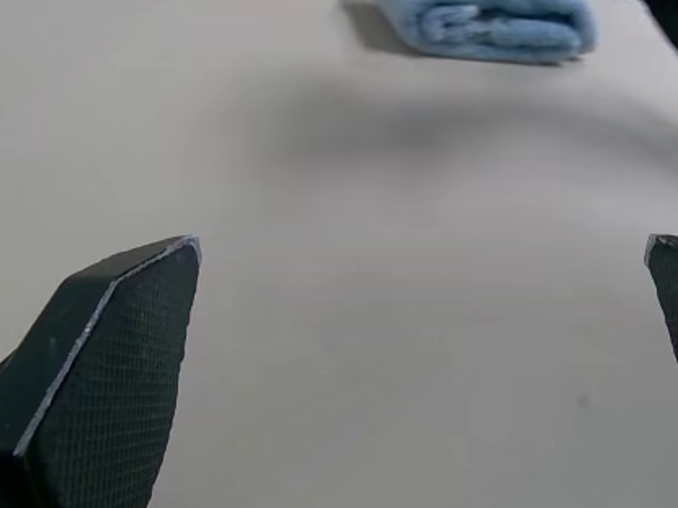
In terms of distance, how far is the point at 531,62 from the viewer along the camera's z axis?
1.442ft

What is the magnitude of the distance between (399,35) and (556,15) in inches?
4.63

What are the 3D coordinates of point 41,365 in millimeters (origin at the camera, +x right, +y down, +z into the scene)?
(-29, 11, 65)

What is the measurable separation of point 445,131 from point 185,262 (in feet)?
0.820

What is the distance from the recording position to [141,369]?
8.1 cm

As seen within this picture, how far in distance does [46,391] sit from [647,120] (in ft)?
1.293

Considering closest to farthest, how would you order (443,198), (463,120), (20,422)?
1. (20,422)
2. (443,198)
3. (463,120)

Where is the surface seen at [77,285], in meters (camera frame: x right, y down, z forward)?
(-0.030, 0.004, 0.076)

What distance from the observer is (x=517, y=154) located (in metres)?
0.317

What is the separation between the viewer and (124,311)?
0.077 meters

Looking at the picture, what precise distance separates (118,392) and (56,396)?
0.038 feet

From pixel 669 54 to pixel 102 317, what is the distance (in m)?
0.535

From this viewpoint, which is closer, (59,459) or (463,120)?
(59,459)

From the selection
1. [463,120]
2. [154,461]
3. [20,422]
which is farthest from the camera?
[463,120]

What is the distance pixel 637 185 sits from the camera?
308mm

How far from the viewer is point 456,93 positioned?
1.231ft

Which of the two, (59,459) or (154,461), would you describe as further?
(154,461)

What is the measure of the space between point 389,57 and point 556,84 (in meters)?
0.110

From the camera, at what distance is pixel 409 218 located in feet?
0.838

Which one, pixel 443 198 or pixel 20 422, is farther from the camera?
pixel 443 198

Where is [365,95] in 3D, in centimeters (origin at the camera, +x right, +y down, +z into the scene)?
(1.5, -8.9, 35.5)

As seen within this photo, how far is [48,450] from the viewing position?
6.1 centimetres

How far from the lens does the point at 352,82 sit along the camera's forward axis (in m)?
0.370
